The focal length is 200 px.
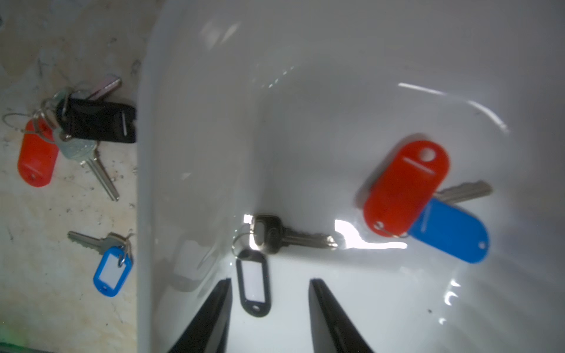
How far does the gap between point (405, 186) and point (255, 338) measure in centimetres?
14.0

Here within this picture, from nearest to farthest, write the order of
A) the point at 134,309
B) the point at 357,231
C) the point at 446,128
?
the point at 446,128 < the point at 357,231 < the point at 134,309

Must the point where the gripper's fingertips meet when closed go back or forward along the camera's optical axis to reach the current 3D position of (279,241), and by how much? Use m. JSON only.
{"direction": "forward", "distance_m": 0.026}

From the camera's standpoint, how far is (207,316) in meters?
0.069

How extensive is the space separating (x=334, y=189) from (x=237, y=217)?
6.1 cm

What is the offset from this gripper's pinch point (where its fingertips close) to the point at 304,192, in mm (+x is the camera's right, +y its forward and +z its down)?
(16, 19, -42)

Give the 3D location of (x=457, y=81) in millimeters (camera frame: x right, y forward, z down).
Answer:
(83, 90, -41)

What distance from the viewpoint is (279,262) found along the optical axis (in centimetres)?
12.8

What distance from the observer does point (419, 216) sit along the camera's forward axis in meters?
0.098

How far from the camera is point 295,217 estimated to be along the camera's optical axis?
11.9 centimetres

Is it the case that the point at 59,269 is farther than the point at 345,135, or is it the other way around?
the point at 59,269

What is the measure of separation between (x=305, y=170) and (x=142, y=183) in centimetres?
10.8

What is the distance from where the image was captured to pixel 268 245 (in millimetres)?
123

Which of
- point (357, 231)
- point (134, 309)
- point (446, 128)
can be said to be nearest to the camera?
point (446, 128)

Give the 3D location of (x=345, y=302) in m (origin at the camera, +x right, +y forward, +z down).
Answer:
(0.045, 0.127, 0.076)

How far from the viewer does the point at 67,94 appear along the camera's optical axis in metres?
0.123

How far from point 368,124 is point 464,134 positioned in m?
0.044

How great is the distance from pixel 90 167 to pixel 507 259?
255mm

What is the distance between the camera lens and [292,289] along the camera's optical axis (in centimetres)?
13.1

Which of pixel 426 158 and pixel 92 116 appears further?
pixel 92 116

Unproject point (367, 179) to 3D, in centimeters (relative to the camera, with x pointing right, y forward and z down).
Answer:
(5.0, 10.7, 0.1)

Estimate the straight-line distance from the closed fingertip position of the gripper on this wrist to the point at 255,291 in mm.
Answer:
47

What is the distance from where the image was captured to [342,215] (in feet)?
0.376

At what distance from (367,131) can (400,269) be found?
0.079 meters

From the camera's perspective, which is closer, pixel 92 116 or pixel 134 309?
pixel 92 116

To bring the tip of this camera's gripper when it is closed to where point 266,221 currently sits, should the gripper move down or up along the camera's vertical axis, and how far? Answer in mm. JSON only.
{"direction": "up", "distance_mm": 25}

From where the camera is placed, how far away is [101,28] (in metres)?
0.113
